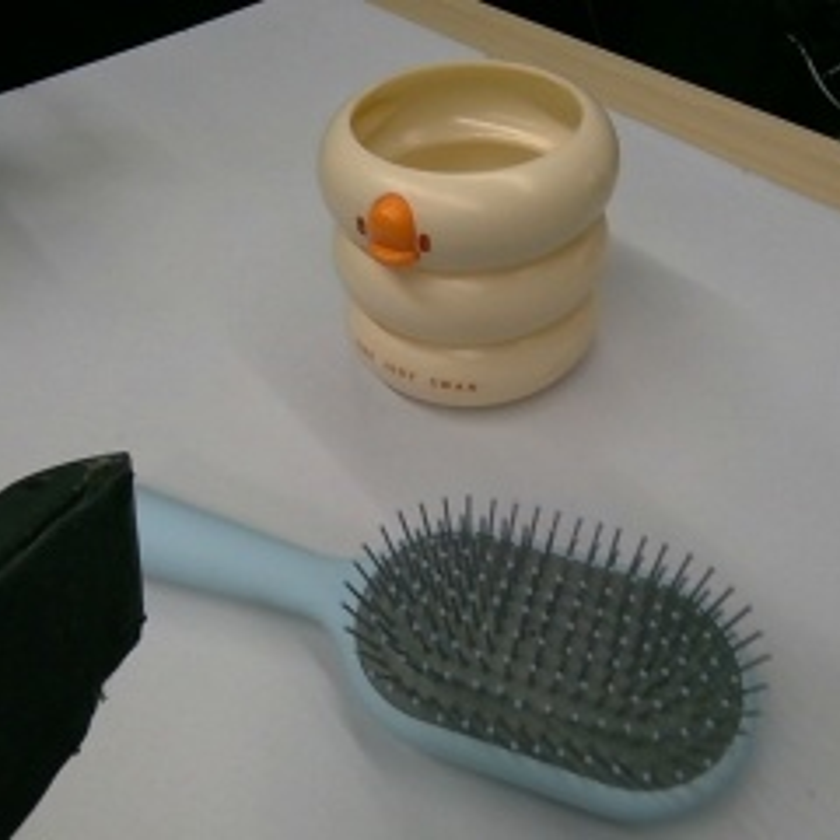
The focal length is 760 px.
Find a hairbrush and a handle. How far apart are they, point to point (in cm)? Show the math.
Hairbrush: pixel (544, 656), depth ≈ 20.5 cm
Handle: pixel (204, 551), depth ≈ 24.7 cm
Difference across the image ≈ 10.6 cm
Depth difference = 24.7 − 20.5 = 4.2 cm
Distance = √(difference across the image² + depth difference²) = √(10.6² + 4.2²) = 11.4 cm
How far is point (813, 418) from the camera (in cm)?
28.8
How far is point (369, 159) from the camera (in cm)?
23.7
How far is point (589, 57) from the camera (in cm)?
53.7
